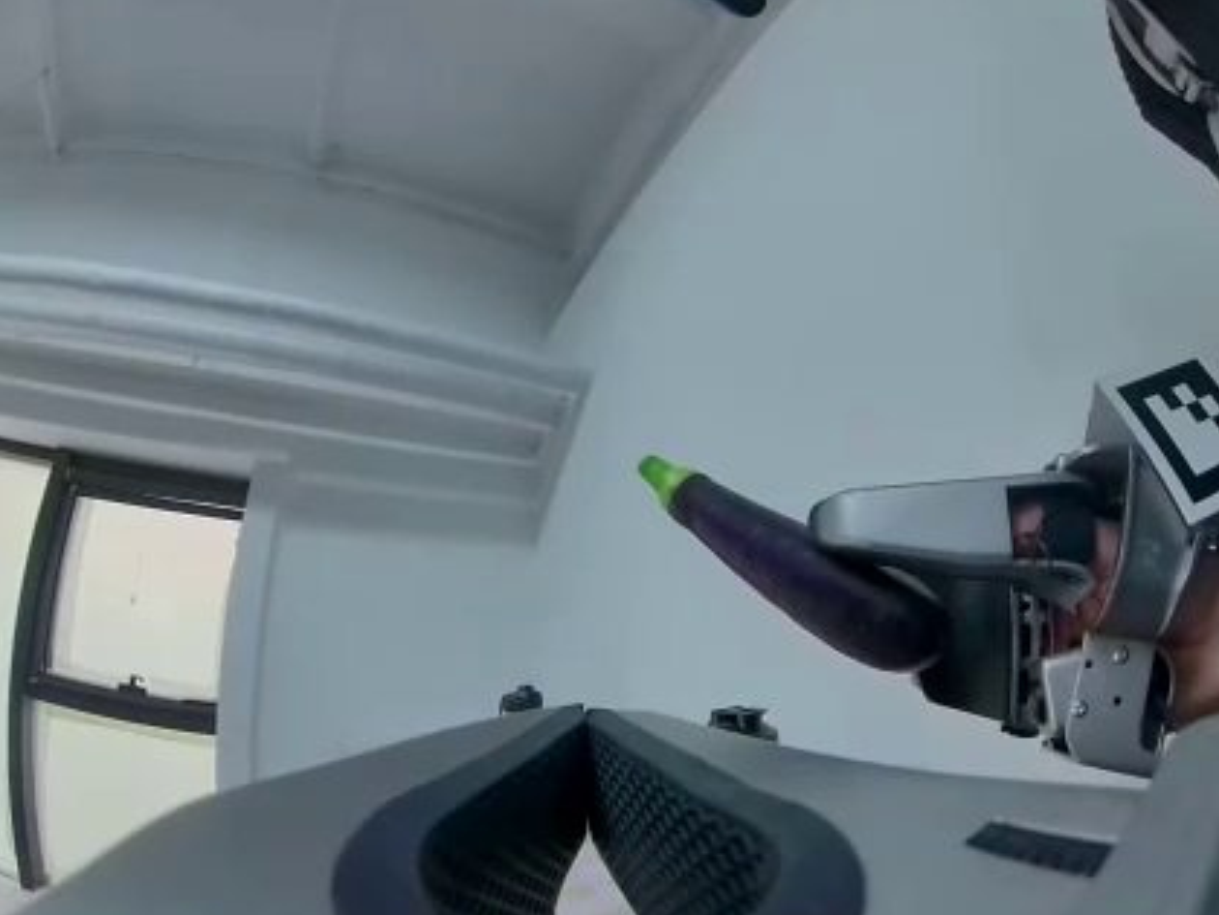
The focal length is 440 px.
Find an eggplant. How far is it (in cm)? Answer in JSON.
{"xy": [782, 564], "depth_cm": 16.7}
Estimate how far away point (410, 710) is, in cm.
127.2
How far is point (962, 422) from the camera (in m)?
0.45
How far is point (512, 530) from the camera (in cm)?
165.6
